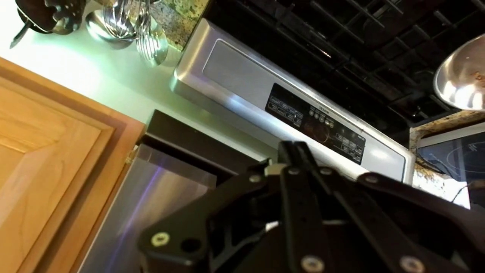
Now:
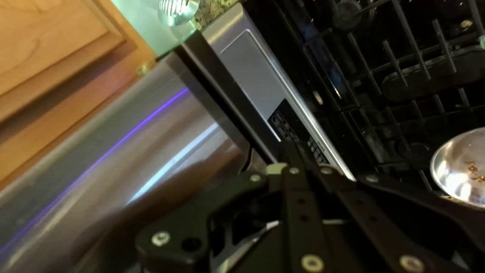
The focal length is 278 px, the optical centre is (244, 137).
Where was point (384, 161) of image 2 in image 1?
[396, 97]
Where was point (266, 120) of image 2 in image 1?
[264, 109]
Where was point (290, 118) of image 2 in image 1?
[286, 98]
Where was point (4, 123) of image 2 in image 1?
[66, 219]
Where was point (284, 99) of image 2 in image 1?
[274, 83]
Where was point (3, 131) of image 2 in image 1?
[67, 224]
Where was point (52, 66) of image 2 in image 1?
[77, 173]
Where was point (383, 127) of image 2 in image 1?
[379, 69]
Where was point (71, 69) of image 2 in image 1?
[89, 169]
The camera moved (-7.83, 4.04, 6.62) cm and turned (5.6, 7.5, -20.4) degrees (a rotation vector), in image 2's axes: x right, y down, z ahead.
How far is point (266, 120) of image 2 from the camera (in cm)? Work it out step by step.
Same point in image 1: (264, 109)
Lens distortion: small
Without the rotation = (264, 109) rotated by (-5.6, -7.5, 20.4) degrees = (232, 138)
Disparity in x = 232 - 266 = -34 px
Pixels from centre = 232 - 244 = -12 px
Depth = (focal length · move right - pixels from centre · move ahead) / disparity = (278 · (-7.83) - (-12) · 6.62) / (-34) = (-2176.74 - (-79.44)) / (-34) = -2097.3 / (-34) = 61.7 cm
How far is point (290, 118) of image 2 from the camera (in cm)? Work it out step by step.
Same point in image 1: (286, 98)
Lens distortion: small
Without the rotation = (286, 98) rotated by (-5.6, -7.5, 20.4) degrees = (256, 136)
Disparity in x = 256 - 290 = -34 px
Pixels from centre = 256 - 244 = 12 px
Depth = (focal length · move right - pixels from centre · move ahead) / disparity = (278 · (-7.83) - 12 · 6.62) / (-34) = (-2176.74 - 79.44) / (-34) = -2256.18 / (-34) = 66.4 cm
